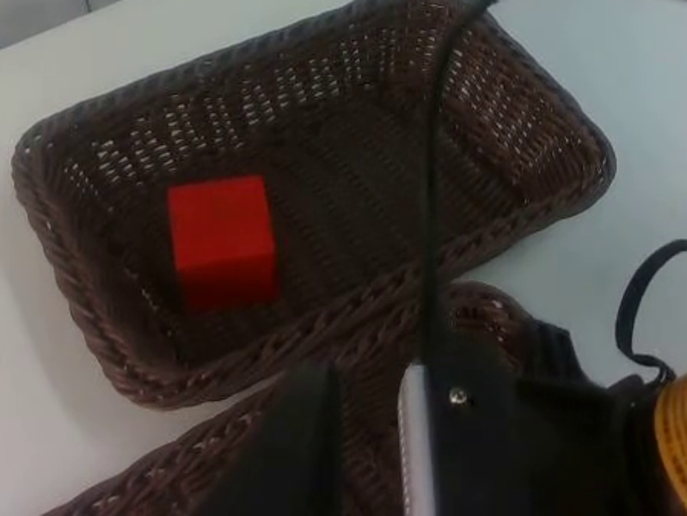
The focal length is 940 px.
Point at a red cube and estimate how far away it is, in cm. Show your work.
Position in the image: (224, 241)
Opposite edges: (215, 181), (231, 307)
Size in the image = sqrt((231 - 215)^2 + (307 - 181)^2) = 127 px
True size ≈ 6.8 cm
Depth = focal length * true size / size in the image = 940 * 6.8 / 127 = 50.3 cm
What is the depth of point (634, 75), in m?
0.649
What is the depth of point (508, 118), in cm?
56.5
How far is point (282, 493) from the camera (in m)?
0.108
